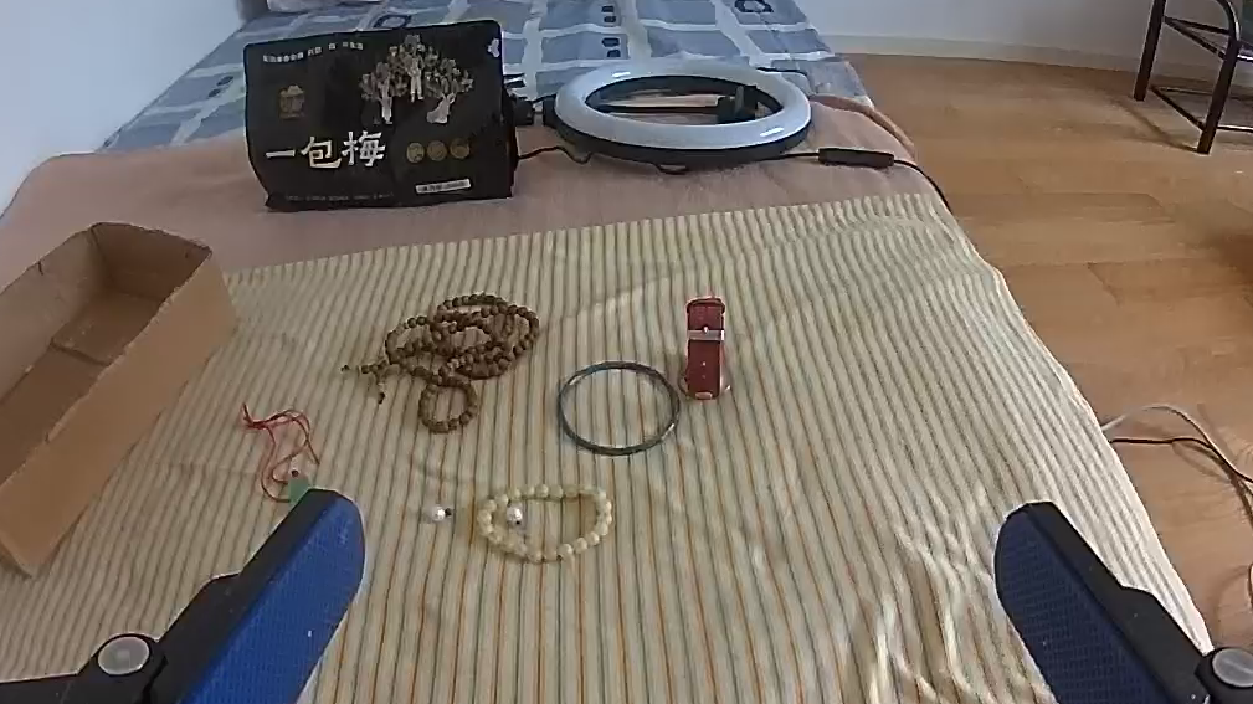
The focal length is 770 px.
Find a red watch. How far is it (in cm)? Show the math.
Pixel: (707, 350)
Opposite edges: (702, 399), (706, 296)
Apparent size = sqrt((706 - 702)**2 + (399 - 296)**2) = 103 px
Actual size ~ 5.7 cm
Depth = focal length * actual size / apparent size = 770 * 5.7 / 103 = 42.6 cm
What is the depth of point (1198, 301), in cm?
105.0
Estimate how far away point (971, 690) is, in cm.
28.6
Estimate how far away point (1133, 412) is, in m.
0.865
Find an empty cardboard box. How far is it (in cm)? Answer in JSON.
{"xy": [46, 381], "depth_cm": 41.6}
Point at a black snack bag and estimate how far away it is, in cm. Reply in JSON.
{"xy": [381, 133], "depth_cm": 60.0}
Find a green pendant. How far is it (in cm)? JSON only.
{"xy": [282, 443], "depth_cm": 40.0}
